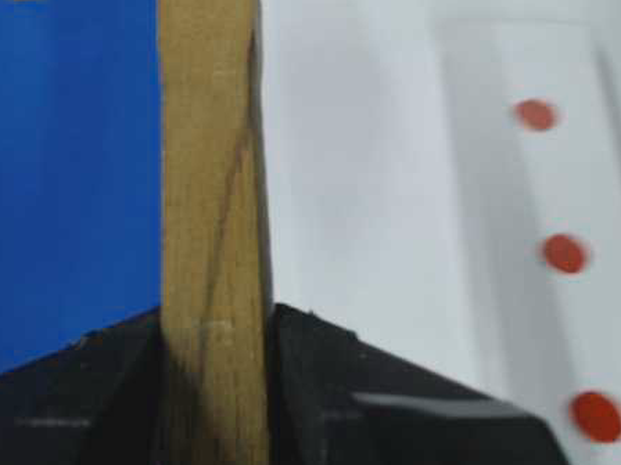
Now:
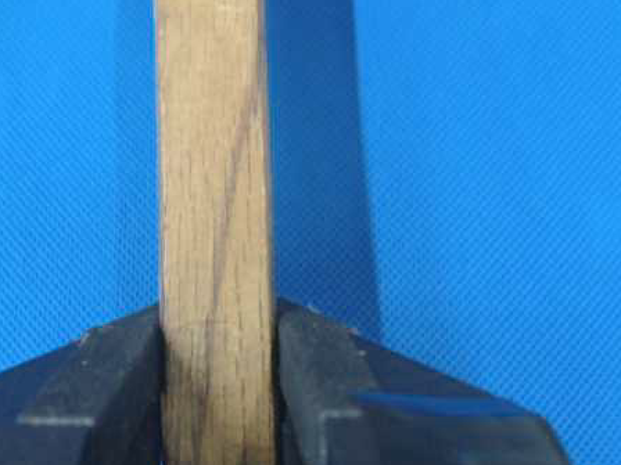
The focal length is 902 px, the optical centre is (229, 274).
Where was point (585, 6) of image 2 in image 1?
hidden
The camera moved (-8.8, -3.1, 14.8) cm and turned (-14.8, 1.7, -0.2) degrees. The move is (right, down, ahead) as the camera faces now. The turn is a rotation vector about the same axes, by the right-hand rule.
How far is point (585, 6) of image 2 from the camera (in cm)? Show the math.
Match in image 1: hidden, so can't triangulate
Estimated depth ≈ 19.0 cm
